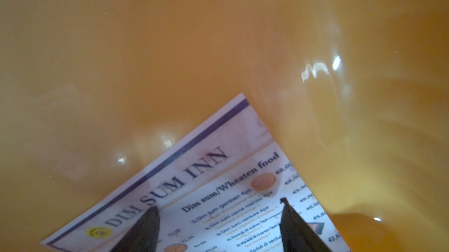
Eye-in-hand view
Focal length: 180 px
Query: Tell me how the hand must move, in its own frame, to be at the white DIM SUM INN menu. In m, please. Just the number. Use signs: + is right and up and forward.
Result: (-0.002, +0.018, +0.005)
